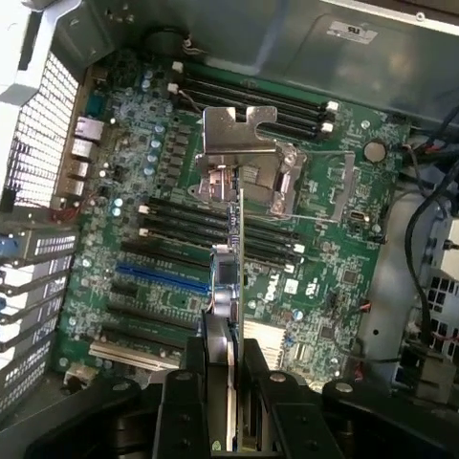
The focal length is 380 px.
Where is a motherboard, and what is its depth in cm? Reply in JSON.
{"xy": [152, 220], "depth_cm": 35.3}
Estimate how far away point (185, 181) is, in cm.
36.0
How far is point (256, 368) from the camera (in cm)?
11.7
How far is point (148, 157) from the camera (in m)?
0.352
